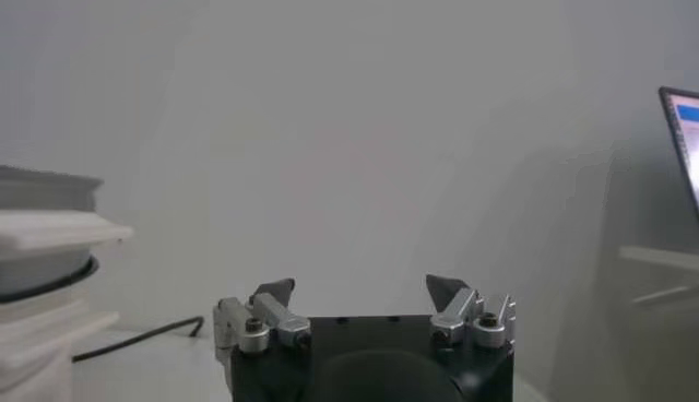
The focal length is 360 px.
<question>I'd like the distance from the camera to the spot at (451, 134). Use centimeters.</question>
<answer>~57.8 centimeters</answer>
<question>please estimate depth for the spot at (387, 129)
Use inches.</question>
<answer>~22.2 inches</answer>
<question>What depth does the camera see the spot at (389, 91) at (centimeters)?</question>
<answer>~55.9 centimeters</answer>
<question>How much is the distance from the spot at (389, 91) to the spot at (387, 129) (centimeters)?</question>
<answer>~5.9 centimeters</answer>
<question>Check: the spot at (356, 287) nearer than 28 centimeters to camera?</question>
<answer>no</answer>
